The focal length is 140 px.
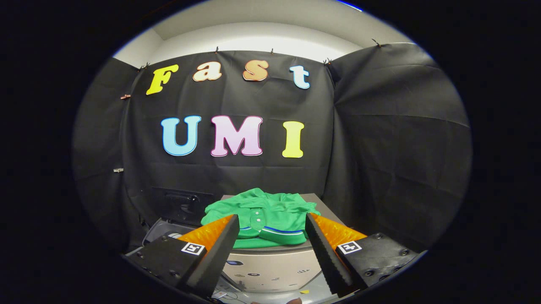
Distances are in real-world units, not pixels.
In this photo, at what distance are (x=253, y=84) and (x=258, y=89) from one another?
0.07 metres

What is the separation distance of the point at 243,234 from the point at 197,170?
0.79m

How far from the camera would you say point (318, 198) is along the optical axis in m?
0.48

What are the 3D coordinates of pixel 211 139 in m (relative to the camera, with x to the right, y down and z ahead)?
(-0.426, -0.149, 0.881)

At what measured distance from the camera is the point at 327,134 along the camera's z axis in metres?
1.00

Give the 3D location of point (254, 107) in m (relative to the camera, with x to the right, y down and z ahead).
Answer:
(-0.140, -0.414, 0.923)

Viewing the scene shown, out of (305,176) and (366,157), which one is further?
(305,176)

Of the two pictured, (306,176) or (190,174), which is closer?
(190,174)

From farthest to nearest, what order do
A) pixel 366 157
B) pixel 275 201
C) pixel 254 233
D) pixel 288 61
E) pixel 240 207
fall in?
1. pixel 288 61
2. pixel 366 157
3. pixel 275 201
4. pixel 240 207
5. pixel 254 233

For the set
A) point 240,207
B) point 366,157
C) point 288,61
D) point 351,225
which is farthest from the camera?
point 288,61

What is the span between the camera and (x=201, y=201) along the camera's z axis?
0.52m

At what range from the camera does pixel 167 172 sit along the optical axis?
0.81 meters

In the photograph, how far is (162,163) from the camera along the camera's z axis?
2.608ft

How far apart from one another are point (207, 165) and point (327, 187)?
36.50 inches

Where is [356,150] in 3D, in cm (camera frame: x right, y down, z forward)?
(54.7, -5.6, 79.6)

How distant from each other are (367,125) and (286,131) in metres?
0.57

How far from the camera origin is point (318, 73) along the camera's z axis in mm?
952

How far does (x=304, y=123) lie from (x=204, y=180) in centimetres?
87.6

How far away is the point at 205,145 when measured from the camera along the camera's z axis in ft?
2.87

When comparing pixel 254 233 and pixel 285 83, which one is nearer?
pixel 254 233

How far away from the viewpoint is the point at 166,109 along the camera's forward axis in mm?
759

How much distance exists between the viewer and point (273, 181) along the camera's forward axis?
1.01 meters

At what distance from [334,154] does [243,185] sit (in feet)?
2.38
